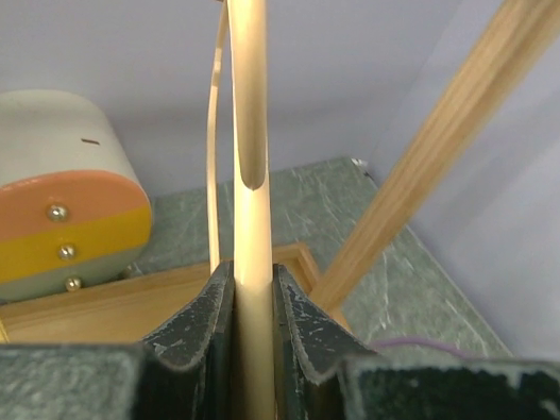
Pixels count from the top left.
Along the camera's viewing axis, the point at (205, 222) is 30.2 inches out.
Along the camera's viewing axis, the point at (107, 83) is 22.2 inches out.
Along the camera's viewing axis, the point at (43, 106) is 19.9 inches out.
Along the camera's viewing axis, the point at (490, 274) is 31.8 inches out.
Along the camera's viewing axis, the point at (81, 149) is 18.8 inches out.
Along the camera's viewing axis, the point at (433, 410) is 1.3 inches out.
